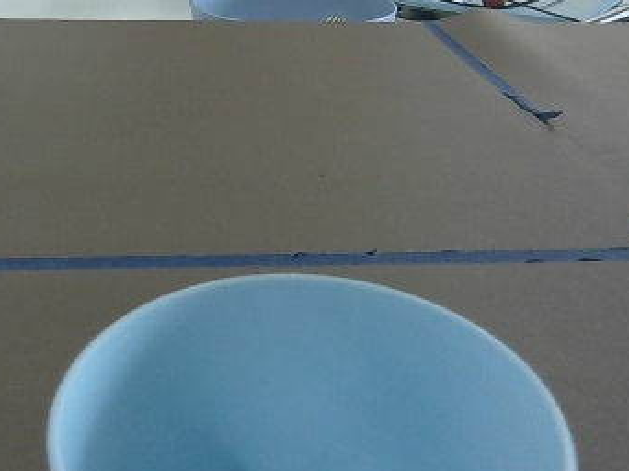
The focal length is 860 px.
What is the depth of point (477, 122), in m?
0.50
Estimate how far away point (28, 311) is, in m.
0.30
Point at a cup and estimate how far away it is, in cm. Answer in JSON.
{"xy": [309, 425], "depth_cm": 16.7}
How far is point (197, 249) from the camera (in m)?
0.35
